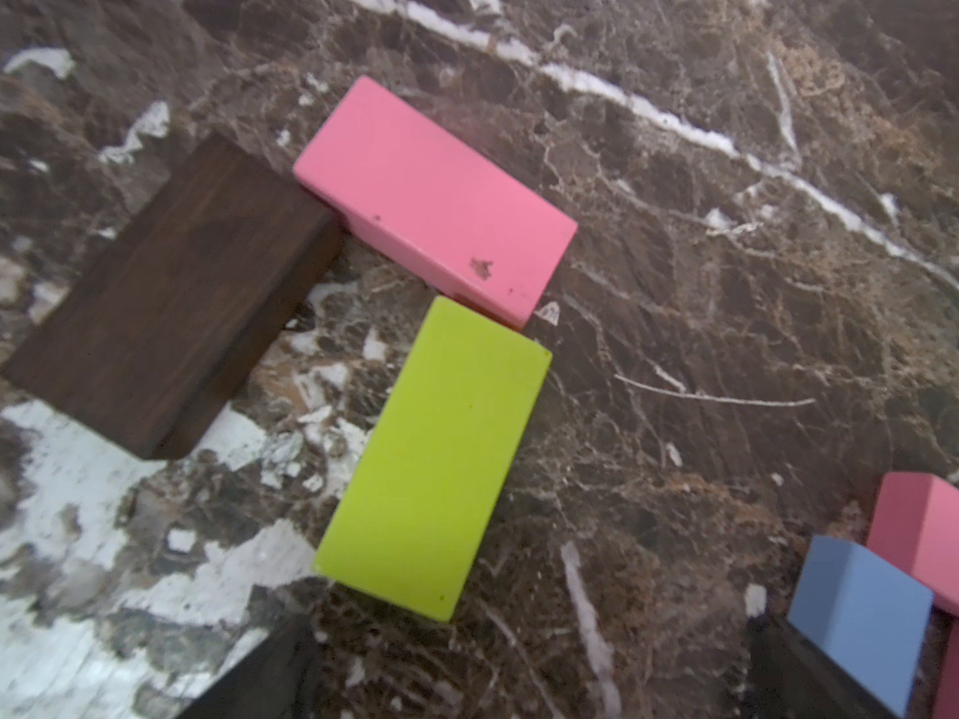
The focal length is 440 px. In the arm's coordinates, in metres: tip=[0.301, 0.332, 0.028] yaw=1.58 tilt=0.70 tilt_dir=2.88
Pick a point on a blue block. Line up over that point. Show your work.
Blue block: at (862, 608)
Going straight down, the gripper lands at: (520, 620)
Gap right in the picture ≈ 0.088 m
Gap up in the picture ≈ 0.002 m
Picture right, in the arm's axes = (cos(yaw), sin(yaw)) = (cos(1.58), sin(1.58)) = (-0.009, 1.000)
Picture up, in the arm's axes = (-sin(yaw), cos(yaw)) = (-1.000, -0.009)
Move = gap right · picture right + gap up · picture up = 0.088 · (-0.009, 1.000) + 0.002 · (-1.000, -0.009) = (-0.003, 0.088) m
Goal = tip + move = (0.301, 0.332) + (-0.003, 0.088) = (0.298, 0.420) m
Length of the move = √((-0.003)² + 0.088²) = 0.088 m
Lined up to begin with (within 0.02 m)? 0.088 ≥ 0.02, so no
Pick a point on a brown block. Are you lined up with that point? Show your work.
Brown block: at (178, 292)
Going straight down, the gripper lands at: (520, 620)
Gap right in the picture ≈ -0.074 m
Gap up in the picture ≈ 0.065 m
Picture right, in the arm's axes = (cos(yaw), sin(yaw)) = (cos(1.58), sin(1.58)) = (-0.009, 1.000)
Picture up, in the arm's axes = (-sin(yaw), cos(yaw)) = (-1.000, -0.009)
Move = gap right · picture right + gap up · picture up = -0.074 · (-0.009, 1.000) + 0.065 · (-1.000, -0.009) = (-0.064, -0.075) m
Goal = tip + move = (0.301, 0.332) + (-0.064, -0.075) = (0.237, 0.257) m
Length of the move = √((-0.064)² + (-0.075)²) = 0.099 m
Lined up (within 0.02 m)? 0.099 ≥ 0.02, so no
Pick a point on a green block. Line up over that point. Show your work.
Green block: at (438, 458)
Going straight down, the gripper lands at: (520, 620)
Gap right in the picture ≈ -0.022 m
Gap up in the picture ≈ 0.035 m
Picture right, in the arm's axes = (cos(yaw), sin(yaw)) = (cos(1.58), sin(1.58)) = (-0.009, 1.000)
Picture up, in the arm's axes = (-sin(yaw), cos(yaw)) = (-1.000, -0.009)
Move = gap right · picture right + gap up · picture up = -0.022 · (-0.009, 1.000) + 0.035 · (-1.000, -0.009) = (-0.035, -0.022) m
Goal = tip + move = (0.301, 0.332) + (-0.035, -0.022) = (0.266, 0.310) m
Length of the move = √((-0.035)² + (-0.022)²) = 0.041 m
Lined up to begin with (within 0.02 m)? 0.041 ≥ 0.02, so no
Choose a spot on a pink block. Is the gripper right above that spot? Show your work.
Pink block: at (438, 198)
Going straight down, the gripper lands at: (520, 620)
Gap right in the picture ≈ -0.024 m
Gap up in the picture ≈ 0.091 m
Picture right, in the arm's axes = (cos(yaw), sin(yaw)) = (cos(1.58), sin(1.58)) = (-0.009, 1.000)
Picture up, in the arm's axes = (-sin(yaw), cos(yaw)) = (-1.000, -0.009)
Move = gap right · picture right + gap up · picture up = -0.024 · (-0.009, 1.000) + 0.091 · (-1.000, -0.009) = (-0.091, -0.025) m
Goal = tip + move = (0.301, 0.332) + (-0.091, -0.025) = (0.210, 0.307) m
Length of the move = √((-0.091)² + (-0.025)²) = 0.094 m
Lined up (within 0.02 m)? 0.094 ≥ 0.02, so no
